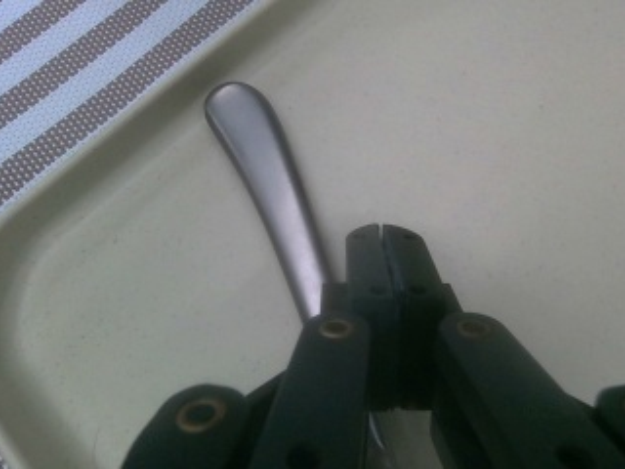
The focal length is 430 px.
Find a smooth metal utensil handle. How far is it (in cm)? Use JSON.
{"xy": [262, 180], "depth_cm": 12.0}
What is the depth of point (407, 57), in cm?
13.2
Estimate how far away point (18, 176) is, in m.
0.13
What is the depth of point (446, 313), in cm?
7.8
